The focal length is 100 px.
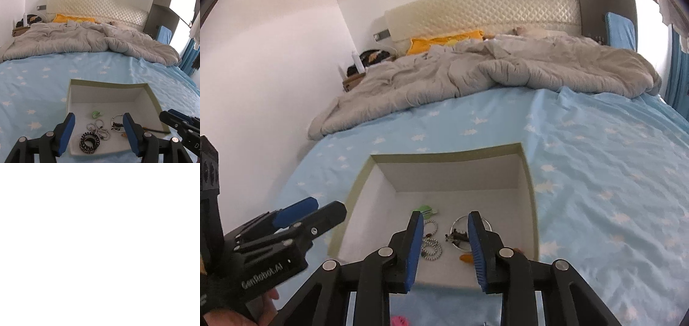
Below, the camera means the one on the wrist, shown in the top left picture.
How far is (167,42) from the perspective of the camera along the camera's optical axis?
54.79 inches

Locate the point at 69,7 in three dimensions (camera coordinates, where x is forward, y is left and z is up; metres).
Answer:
(1.154, 0.451, 1.126)

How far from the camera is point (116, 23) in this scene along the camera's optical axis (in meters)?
1.39

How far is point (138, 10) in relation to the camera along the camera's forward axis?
1.35 meters

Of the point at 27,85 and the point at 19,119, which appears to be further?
the point at 27,85

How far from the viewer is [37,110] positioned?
0.26m

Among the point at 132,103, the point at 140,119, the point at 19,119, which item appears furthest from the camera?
the point at 132,103

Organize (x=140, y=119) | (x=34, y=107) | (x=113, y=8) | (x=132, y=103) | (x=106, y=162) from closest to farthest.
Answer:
(x=106, y=162), (x=34, y=107), (x=140, y=119), (x=132, y=103), (x=113, y=8)

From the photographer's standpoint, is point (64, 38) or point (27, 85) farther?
point (64, 38)

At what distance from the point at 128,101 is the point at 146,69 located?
0.34 meters

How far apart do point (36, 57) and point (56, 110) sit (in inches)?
14.05

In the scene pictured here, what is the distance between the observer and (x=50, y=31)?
63.6 centimetres

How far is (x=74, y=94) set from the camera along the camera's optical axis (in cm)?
27.8

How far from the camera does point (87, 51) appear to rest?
0.58 meters

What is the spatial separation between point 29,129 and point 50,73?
256 millimetres

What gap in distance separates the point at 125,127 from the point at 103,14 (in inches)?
65.14

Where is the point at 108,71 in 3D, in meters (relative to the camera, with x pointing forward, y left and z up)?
(0.491, -0.042, 0.052)

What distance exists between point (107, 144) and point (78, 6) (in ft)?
5.41

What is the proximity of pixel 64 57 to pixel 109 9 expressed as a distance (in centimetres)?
132.5

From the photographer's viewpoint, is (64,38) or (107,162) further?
(64,38)

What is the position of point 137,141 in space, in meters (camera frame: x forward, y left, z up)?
(0.066, -0.030, -0.047)

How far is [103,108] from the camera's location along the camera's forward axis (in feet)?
1.06

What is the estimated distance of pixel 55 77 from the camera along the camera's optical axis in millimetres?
385
